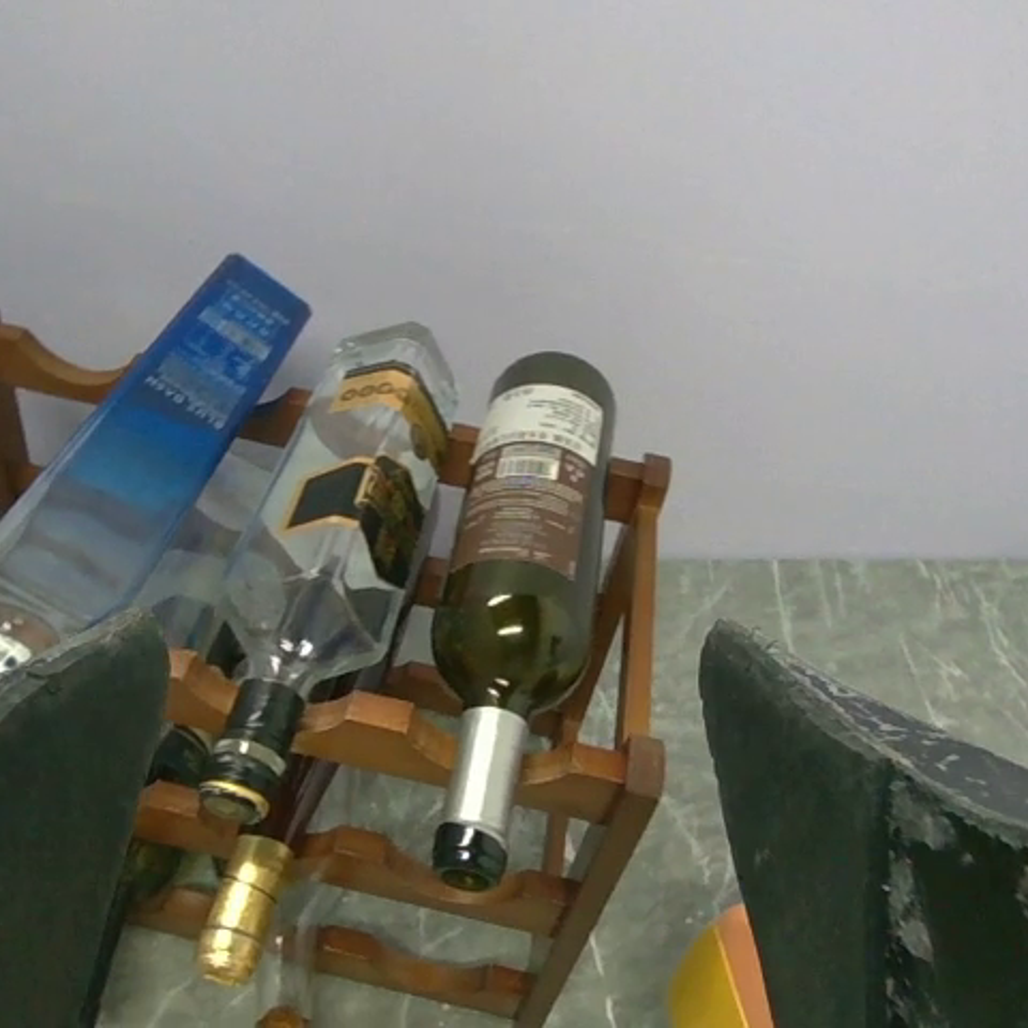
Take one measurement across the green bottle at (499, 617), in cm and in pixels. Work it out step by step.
True size ≈ 7.0 cm
Edges: (438, 604), (590, 638)
Size in pixels = √((590 − 438)² + (638 − 604)²) = 156 px
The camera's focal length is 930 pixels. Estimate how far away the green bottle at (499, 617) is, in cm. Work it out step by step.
Distance = focal length × true size ÷ size in pixels = 930 × 7.0 ÷ 156 = 41.7 cm
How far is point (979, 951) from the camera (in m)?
0.07
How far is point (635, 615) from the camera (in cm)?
46.9
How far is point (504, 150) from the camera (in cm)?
61.5
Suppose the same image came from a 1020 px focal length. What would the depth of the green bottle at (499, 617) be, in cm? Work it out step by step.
Distance = focal length × true size ÷ size in pixels = 1020 × 7.0 ÷ 156 = 45.8 cm
